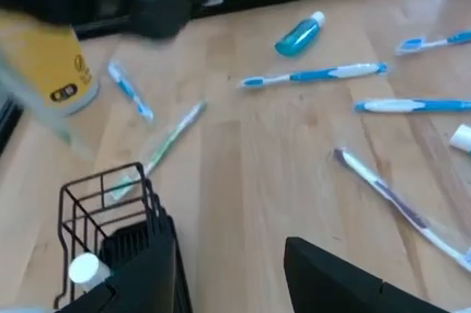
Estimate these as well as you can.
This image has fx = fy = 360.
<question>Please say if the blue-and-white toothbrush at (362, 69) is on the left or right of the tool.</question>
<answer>Right for the blue-and-white toothbrush at (362, 69).</answer>
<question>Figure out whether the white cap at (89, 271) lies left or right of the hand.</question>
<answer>That's left.</answer>
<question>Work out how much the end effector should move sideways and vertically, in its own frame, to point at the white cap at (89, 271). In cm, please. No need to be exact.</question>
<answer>You'd move 8 cm to the left and 8 cm down.</answer>
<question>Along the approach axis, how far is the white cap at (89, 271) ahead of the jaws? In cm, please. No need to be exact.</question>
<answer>About 11 cm.</answer>
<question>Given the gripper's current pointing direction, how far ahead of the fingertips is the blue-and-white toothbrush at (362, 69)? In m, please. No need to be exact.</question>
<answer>0.38 m.</answer>
